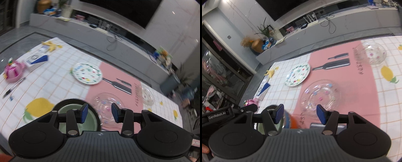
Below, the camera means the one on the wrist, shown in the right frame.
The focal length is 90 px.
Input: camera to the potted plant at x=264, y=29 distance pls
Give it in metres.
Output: Approx. 1.590m.
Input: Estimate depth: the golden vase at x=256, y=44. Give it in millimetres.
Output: Approx. 1802mm.
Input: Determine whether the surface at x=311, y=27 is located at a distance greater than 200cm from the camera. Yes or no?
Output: No.
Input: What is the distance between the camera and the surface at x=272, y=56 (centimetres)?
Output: Approx. 194.3cm.
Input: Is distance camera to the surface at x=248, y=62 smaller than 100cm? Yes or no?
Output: No.
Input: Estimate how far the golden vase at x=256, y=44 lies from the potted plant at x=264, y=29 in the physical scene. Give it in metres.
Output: Approx. 0.398m.
